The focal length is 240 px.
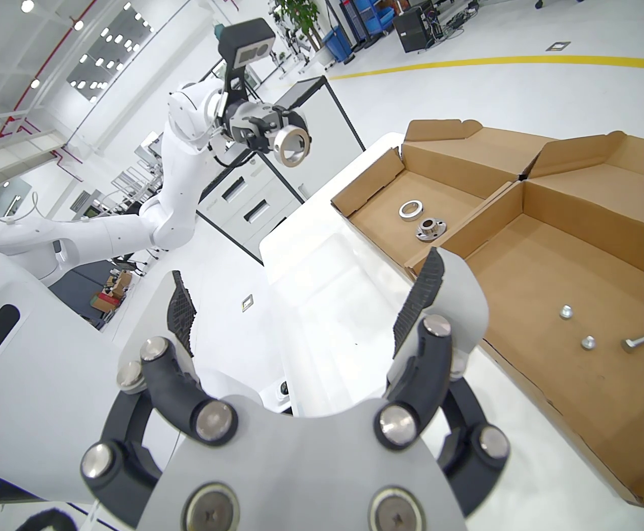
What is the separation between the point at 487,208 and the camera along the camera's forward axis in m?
0.37

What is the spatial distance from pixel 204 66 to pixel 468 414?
630.6cm

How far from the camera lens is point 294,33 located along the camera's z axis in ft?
13.39

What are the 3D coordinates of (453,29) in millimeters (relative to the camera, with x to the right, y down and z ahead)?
(1577, -2806, 2672)

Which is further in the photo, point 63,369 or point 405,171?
point 405,171

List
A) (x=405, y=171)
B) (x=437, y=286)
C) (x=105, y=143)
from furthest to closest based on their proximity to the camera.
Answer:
(x=105, y=143)
(x=405, y=171)
(x=437, y=286)

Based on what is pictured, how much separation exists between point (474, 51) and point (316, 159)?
241.3 centimetres

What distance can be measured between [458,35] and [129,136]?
5.87 metres

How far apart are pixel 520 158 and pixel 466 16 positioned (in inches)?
149.89

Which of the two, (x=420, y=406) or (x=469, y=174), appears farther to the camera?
(x=469, y=174)

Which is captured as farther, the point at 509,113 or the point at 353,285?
the point at 509,113

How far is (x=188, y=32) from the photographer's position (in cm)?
402.3

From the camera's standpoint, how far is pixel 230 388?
45.3 cm

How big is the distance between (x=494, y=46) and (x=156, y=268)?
17.610 ft

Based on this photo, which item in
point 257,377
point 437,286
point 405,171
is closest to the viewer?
point 437,286

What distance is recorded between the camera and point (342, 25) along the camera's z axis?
13.377 ft

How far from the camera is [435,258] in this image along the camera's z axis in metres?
0.10

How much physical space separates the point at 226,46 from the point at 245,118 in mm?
82

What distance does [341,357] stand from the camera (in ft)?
1.44

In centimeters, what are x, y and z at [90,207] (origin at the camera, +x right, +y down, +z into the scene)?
(-490.4, -121.1, 467.3)

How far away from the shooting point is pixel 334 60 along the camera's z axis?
4.42 metres

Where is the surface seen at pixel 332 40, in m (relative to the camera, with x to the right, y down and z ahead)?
(0.174, -4.007, 4.056)

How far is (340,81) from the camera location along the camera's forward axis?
3976 mm
